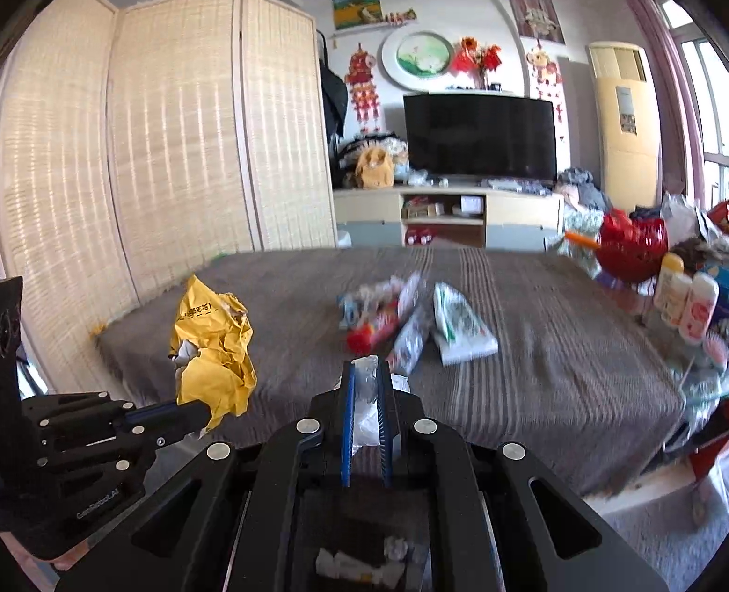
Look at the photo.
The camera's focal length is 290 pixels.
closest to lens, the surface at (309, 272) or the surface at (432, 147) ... surface at (309, 272)
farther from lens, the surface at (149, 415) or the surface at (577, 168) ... surface at (577, 168)
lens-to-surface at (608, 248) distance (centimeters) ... 42.5
